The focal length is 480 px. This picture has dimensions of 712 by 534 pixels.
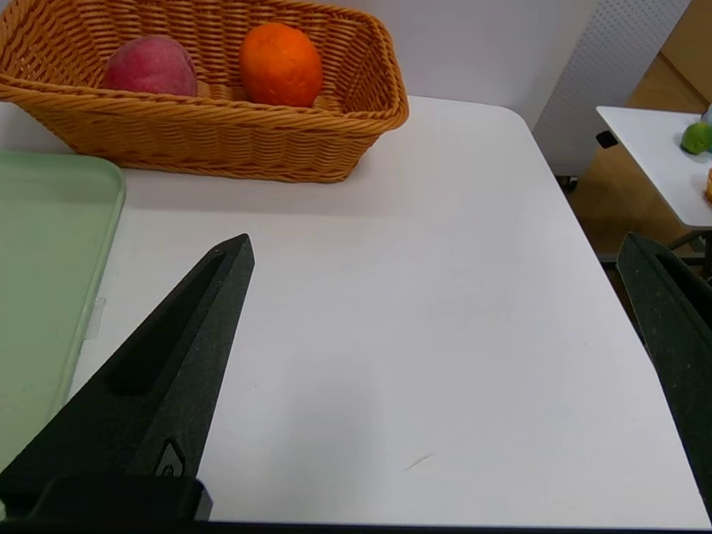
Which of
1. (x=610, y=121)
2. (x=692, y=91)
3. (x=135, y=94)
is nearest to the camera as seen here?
(x=135, y=94)

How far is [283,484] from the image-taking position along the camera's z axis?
263 mm

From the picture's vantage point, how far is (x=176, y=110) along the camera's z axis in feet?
1.08

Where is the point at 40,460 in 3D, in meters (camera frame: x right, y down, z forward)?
(-0.044, 0.027, 0.070)

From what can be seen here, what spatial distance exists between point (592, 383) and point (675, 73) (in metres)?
3.39

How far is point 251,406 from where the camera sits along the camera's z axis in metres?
0.29

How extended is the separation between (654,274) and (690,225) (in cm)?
99.6

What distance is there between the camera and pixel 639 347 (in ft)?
1.20

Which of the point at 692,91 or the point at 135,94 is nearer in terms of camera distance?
the point at 135,94

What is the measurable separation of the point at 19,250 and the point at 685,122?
1.40 m

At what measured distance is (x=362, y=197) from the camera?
1.418ft

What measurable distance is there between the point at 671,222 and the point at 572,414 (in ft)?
6.04

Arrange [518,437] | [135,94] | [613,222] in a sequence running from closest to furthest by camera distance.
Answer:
[518,437], [135,94], [613,222]

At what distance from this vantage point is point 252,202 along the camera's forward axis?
1.338 ft

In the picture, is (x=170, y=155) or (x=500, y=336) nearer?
(x=500, y=336)

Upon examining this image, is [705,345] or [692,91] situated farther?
[692,91]

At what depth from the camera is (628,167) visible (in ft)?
6.54

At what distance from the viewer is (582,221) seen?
1.71 meters

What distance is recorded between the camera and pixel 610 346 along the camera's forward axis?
362 millimetres

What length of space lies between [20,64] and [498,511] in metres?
0.44

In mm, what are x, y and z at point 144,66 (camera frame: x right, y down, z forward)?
(-154, -147, 366)

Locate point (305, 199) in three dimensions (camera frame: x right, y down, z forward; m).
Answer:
(-0.043, -0.057, 0.419)

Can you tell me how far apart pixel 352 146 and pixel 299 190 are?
0.07 m
